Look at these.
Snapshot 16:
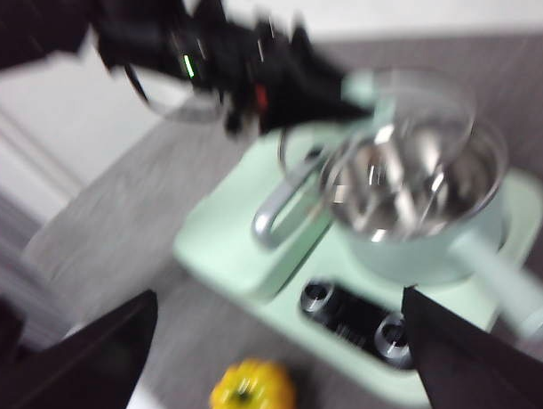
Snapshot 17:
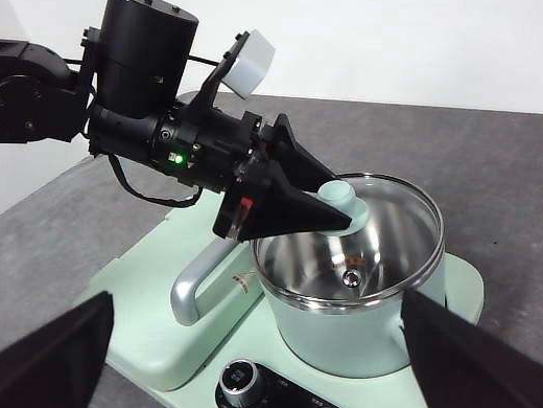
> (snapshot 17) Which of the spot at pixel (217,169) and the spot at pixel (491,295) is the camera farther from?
The spot at pixel (491,295) is further away.
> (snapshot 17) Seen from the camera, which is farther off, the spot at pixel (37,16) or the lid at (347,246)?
The spot at pixel (37,16) is further.
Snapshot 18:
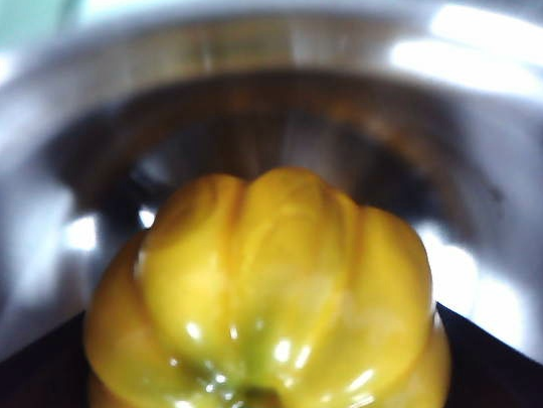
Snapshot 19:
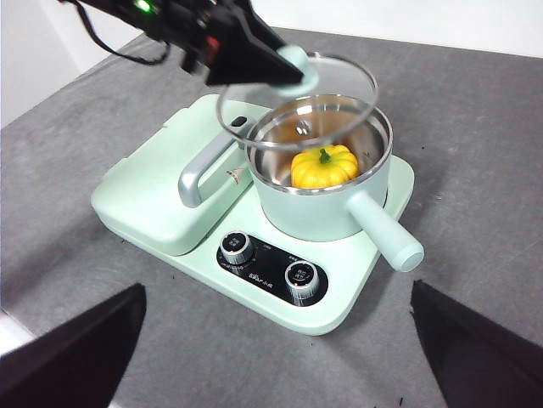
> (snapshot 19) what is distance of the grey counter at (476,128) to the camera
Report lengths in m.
It's about 0.572 m away.
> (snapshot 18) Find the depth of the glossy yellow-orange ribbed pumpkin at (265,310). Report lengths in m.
The depth is 0.075 m.
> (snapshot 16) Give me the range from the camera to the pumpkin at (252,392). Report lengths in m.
Approximately 0.376 m.
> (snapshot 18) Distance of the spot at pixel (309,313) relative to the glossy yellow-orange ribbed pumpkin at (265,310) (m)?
I'd say 0.007 m.
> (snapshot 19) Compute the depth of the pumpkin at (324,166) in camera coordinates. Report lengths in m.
0.423 m.
